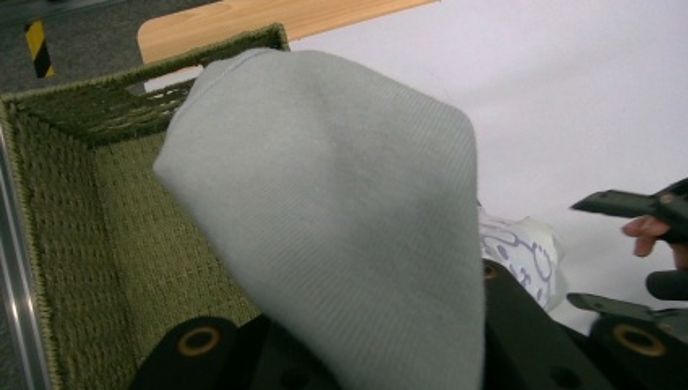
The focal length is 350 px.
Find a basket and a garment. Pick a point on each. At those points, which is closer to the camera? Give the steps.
Basket: at (98, 212), depth ≈ 39.8 cm
Garment: at (349, 244), depth ≈ 6.2 cm
Comparison: 6.2 < 39.8
Closer: garment
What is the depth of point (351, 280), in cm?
6.1
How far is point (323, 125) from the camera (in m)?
0.070
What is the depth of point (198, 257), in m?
0.404
